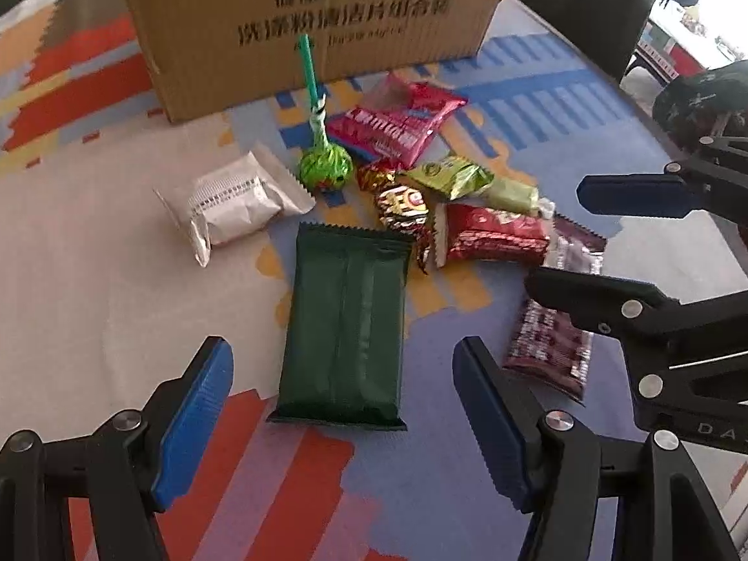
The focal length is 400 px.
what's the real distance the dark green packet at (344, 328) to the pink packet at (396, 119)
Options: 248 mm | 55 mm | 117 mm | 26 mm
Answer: 117 mm
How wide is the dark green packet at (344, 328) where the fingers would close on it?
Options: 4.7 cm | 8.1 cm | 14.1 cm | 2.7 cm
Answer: 4.7 cm
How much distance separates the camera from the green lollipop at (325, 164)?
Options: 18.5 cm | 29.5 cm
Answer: 18.5 cm
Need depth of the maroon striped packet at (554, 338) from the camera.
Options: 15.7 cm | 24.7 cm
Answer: 15.7 cm
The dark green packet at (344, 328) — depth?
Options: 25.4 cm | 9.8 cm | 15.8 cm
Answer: 15.8 cm
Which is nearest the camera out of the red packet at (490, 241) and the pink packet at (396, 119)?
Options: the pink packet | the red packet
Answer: the red packet
